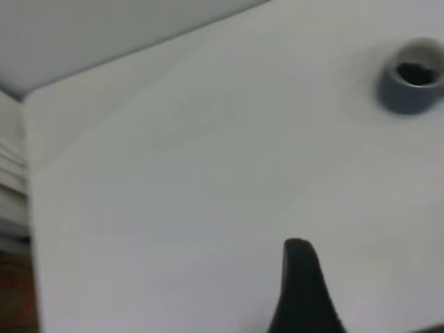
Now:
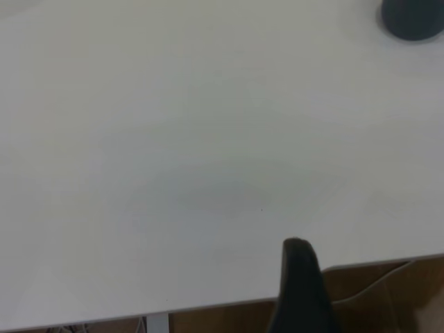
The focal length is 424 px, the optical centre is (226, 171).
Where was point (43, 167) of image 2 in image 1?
[122, 297]
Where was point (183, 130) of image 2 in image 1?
[226, 241]
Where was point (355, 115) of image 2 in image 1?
[370, 201]
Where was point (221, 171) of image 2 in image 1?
[266, 275]
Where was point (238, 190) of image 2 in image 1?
hidden
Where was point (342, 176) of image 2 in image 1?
[369, 263]
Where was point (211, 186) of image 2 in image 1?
[261, 290]
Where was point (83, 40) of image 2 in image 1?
[124, 171]
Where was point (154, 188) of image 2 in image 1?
[215, 300]
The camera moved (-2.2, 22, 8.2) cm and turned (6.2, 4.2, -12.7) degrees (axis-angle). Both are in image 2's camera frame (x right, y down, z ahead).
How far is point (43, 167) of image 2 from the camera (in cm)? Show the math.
In image 1: (122, 297)
Lens distortion: small
With the camera's turn undone = (122, 297) rotated by (-6.2, -4.2, 12.7) degrees = (52, 321)
Shift in y = 321 - 167 = 154 px
Pixels from centre = 321 - 171 = 150 px
Depth = (focal length * move down - pixels from centre * move ahead) / shift = (424 * 22 - 150 * 8.2) / 154 = (9328 - 1230) / 154 = 8098 / 154 = 52.6 cm
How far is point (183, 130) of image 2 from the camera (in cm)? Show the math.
In image 1: (226, 241)
Lens distortion: small
With the camera's turn undone = (226, 241) rotated by (-6.2, -4.2, 12.7) degrees = (174, 284)
Shift in y = 284 - 130 = 154 px
Pixels from centre = 284 - 171 = 113 px
Depth = (focal length * move down - pixels from centre * move ahead) / shift = (424 * 22 - 113 * 8.2) / 154 = (9328 - 926.6) / 154 = 8401.4 / 154 = 54.6 cm
